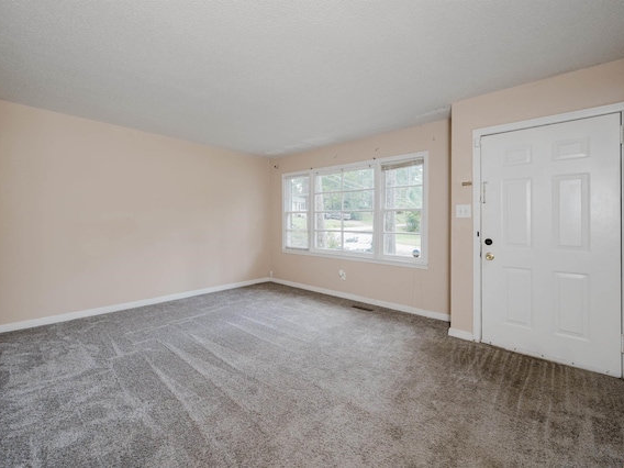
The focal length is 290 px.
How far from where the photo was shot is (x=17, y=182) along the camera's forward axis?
10.8 ft

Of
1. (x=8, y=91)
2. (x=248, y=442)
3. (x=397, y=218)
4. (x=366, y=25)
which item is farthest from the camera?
(x=397, y=218)

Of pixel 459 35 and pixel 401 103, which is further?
pixel 401 103

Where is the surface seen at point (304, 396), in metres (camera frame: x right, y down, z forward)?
(-0.06, 1.22, 2.17)

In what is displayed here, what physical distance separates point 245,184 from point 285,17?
4.04 m

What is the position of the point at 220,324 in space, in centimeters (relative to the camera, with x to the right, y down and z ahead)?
(-117, 115, 362)

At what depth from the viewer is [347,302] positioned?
4.68m

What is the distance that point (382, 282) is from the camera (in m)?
4.50

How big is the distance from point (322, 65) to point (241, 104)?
1.20 meters

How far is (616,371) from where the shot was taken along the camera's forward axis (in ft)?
8.24

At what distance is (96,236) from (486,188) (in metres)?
4.90

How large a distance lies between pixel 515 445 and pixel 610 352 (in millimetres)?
1588

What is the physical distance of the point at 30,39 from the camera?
6.79ft

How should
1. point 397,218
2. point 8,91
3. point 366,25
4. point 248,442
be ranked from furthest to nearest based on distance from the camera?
1. point 397,218
2. point 8,91
3. point 366,25
4. point 248,442

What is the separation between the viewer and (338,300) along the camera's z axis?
480cm

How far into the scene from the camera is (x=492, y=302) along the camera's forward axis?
10.3 feet

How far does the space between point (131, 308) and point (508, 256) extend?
4.89 metres

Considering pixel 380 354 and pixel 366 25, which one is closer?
pixel 366 25

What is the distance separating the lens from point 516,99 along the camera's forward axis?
296 centimetres

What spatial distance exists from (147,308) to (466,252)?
14.3 feet

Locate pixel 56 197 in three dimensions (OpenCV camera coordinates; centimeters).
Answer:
(-324, -47, 355)

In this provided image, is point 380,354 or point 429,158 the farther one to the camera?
point 429,158

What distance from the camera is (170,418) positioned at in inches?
74.1
